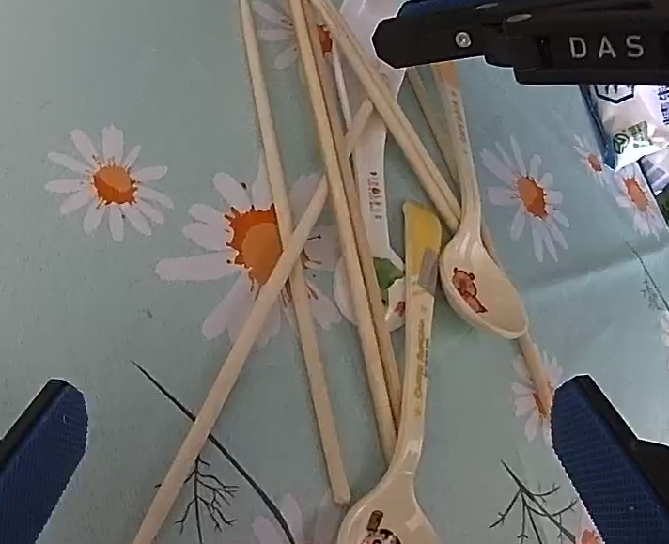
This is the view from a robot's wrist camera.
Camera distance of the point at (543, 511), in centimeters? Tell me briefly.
Measured from the camera, the point at (543, 511) is 21.0 centimeters away.
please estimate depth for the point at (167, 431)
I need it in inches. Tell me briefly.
From the viewpoint of this photo, the point at (167, 431) is 5.8 inches away.
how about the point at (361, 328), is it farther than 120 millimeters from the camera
yes
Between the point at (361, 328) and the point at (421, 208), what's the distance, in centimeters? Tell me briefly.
Going straight from the point at (361, 328) to the point at (421, 208) covers 6.4 centimeters.
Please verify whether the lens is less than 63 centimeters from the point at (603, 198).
yes
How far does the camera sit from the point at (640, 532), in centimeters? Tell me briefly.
The point at (640, 532) appears at a camera distance of 7.6 centimeters.
